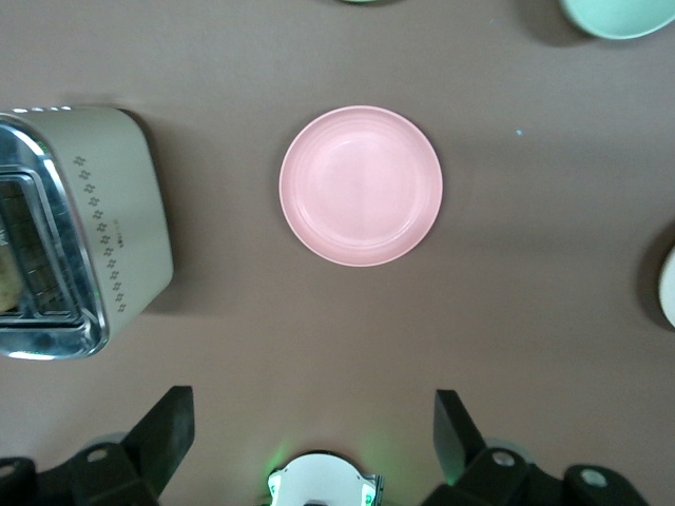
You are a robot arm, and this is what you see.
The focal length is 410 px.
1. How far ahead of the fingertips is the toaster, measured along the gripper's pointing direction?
around 22.9 cm
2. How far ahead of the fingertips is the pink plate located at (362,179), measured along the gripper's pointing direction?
around 36.4 cm
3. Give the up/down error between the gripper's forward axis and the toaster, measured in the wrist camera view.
4.9 cm up
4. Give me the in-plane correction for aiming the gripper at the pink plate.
3.7 cm right; 12.9 cm up
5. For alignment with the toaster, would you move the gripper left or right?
left
